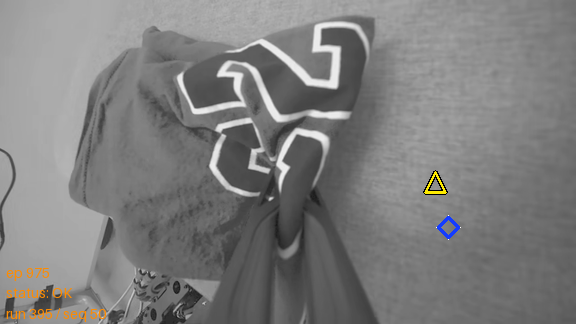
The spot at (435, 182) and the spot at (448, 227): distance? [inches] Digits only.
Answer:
0.7
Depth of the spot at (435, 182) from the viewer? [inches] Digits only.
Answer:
3.5
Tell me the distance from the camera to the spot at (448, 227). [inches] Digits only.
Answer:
3.4
